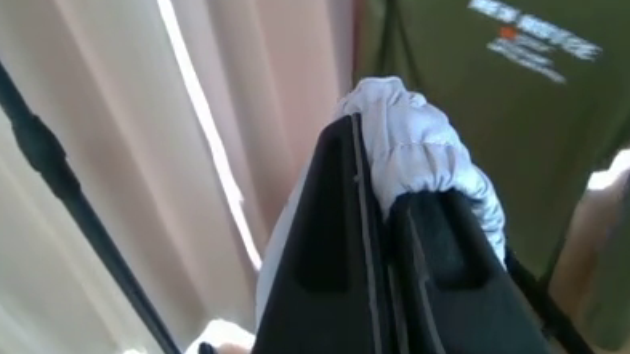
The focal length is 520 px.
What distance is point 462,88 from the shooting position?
0.69 m

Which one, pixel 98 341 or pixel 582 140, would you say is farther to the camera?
pixel 98 341

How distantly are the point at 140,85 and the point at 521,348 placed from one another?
2.225 feet

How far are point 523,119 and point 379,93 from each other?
56.4 centimetres

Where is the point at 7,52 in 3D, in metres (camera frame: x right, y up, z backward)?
(-0.342, 0.139, -0.587)

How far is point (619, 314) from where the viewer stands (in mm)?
667

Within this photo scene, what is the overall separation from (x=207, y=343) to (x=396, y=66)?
767 mm

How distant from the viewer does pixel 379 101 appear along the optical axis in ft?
0.41

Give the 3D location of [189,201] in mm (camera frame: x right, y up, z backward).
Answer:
(-204, -38, -865)

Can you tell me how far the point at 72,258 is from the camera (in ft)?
3.01

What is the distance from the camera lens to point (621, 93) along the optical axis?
51.8cm

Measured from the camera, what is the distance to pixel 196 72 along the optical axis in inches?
26.30

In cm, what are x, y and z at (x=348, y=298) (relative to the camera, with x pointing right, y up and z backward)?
(0.5, -1.9, -8.4)

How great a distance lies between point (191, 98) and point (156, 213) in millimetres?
292

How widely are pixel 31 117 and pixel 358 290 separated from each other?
0.47 meters

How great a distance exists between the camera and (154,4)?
589 mm

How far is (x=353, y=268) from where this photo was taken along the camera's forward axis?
0.293 feet

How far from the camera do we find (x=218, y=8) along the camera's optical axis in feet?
2.05

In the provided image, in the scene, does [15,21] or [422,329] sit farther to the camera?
[15,21]

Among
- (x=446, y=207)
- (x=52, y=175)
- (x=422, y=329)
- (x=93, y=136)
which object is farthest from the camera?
(x=93, y=136)

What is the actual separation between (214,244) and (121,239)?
159 millimetres

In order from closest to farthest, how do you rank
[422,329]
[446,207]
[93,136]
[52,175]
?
[422,329] < [446,207] < [52,175] < [93,136]

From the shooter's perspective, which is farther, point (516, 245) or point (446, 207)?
point (516, 245)
